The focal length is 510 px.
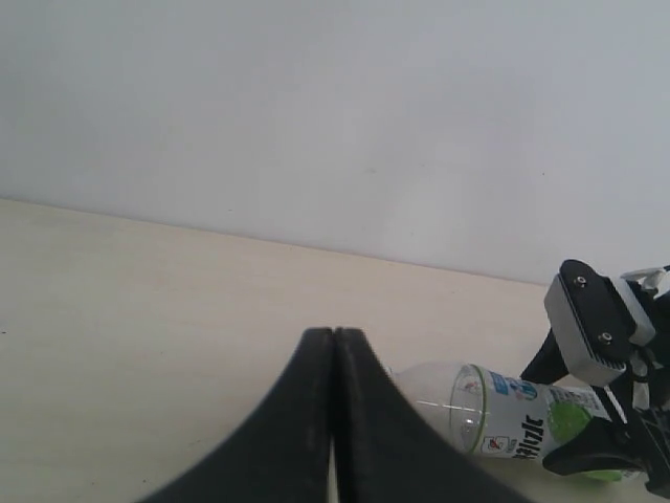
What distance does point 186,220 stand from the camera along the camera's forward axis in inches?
27.09

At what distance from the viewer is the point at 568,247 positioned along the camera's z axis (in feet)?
2.42

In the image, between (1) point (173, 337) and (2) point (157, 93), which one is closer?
(1) point (173, 337)

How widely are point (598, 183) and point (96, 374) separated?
632 mm

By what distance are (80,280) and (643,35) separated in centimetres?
67.7

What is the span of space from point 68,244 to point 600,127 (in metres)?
0.65

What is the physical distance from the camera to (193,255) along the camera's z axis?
2.030ft

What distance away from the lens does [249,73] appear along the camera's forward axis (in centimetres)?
60.1

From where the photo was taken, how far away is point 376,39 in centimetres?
58.9

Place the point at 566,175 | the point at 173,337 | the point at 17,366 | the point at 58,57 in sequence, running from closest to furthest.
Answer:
the point at 17,366, the point at 173,337, the point at 58,57, the point at 566,175

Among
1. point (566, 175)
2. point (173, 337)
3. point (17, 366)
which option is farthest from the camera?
point (566, 175)

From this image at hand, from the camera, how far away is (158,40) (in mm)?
580

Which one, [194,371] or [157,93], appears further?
[157,93]

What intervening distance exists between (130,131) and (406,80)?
338 mm

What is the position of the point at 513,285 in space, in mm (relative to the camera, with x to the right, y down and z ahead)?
(258, 82, 739)

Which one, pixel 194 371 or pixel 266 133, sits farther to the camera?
pixel 266 133

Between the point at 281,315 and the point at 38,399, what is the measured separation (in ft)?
0.76

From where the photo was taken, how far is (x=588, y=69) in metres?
0.62

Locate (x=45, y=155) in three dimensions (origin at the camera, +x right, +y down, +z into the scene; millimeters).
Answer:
(-352, -89, 638)

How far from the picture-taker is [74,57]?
0.58 meters

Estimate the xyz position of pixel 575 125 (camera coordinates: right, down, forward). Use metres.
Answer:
(0.303, -0.129, 0.651)

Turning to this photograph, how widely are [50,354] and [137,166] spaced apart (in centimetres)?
29.4

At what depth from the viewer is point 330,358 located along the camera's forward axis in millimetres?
99
